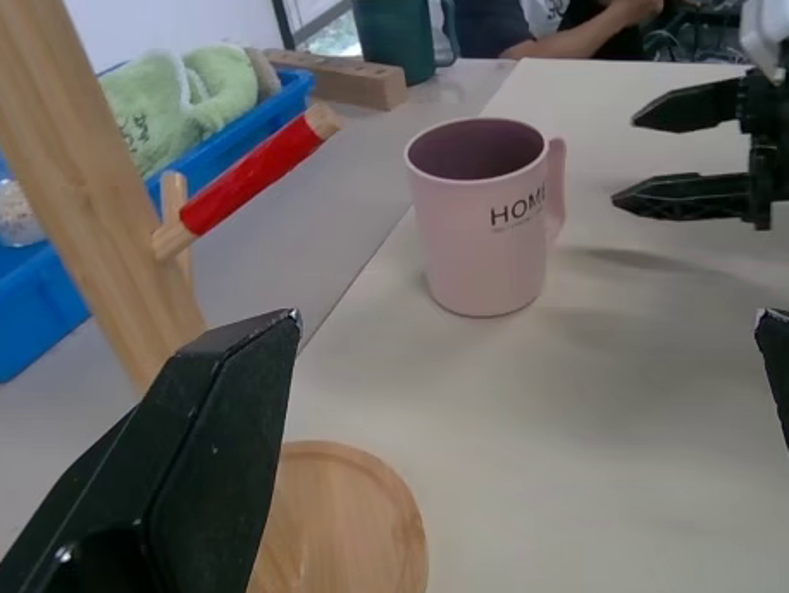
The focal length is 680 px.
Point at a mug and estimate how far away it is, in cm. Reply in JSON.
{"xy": [464, 202], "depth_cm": 35.8}
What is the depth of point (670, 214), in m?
0.390
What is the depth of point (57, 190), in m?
0.164
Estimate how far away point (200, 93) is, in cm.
55.2
